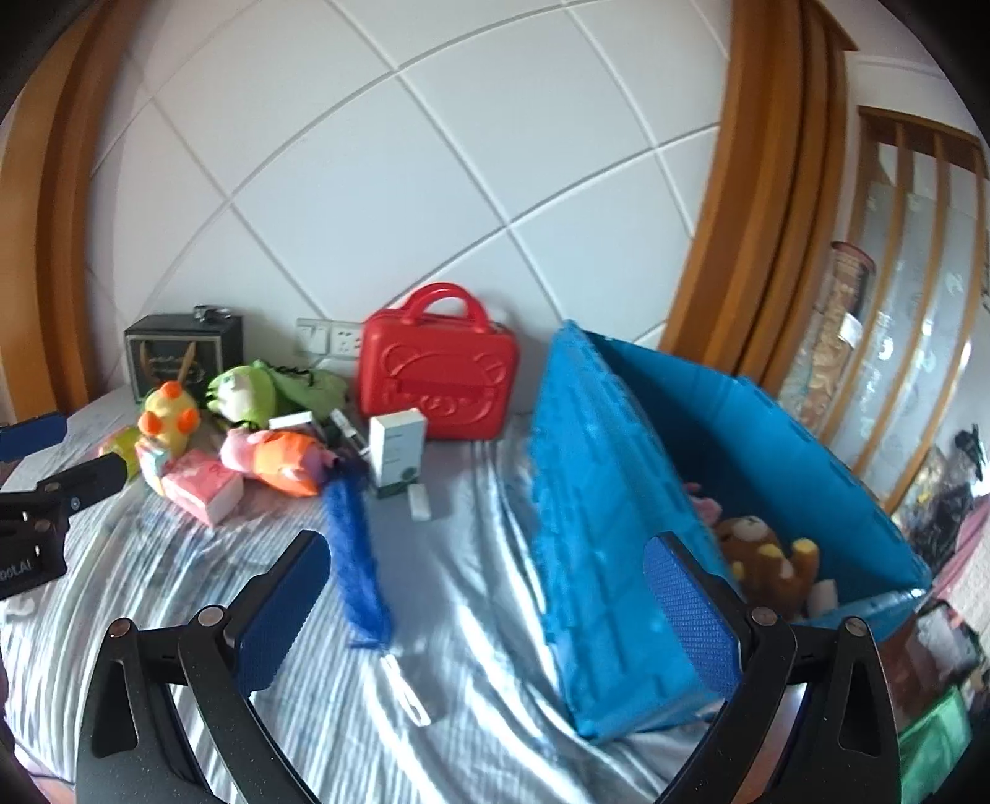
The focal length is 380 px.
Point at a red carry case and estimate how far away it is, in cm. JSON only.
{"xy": [440, 372], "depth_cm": 66.2}
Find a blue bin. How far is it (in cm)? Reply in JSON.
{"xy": [619, 495], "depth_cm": 26.9}
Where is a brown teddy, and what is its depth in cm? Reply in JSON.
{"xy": [761, 557], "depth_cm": 30.3}
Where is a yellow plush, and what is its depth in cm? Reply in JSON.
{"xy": [167, 415], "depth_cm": 48.5}
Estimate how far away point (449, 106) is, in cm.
54.7
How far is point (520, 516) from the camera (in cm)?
61.0
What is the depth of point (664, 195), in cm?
71.2
